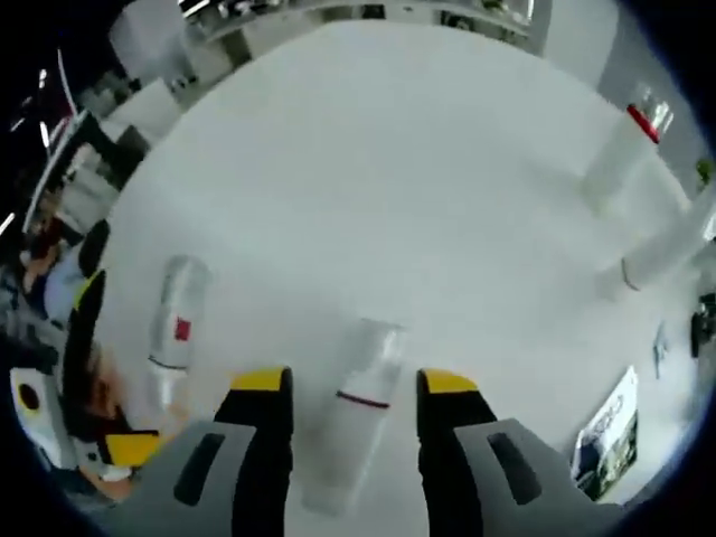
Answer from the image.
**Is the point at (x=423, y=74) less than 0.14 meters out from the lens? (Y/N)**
N.

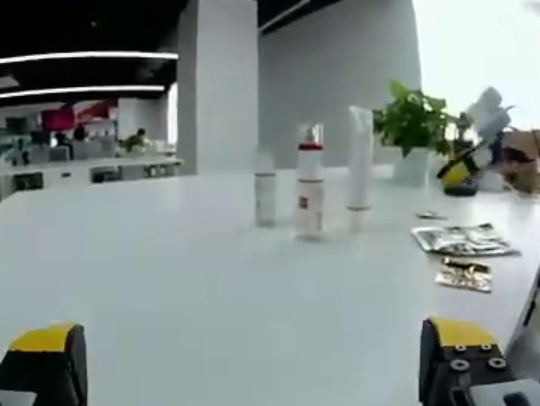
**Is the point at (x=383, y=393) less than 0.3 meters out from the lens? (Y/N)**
Y.

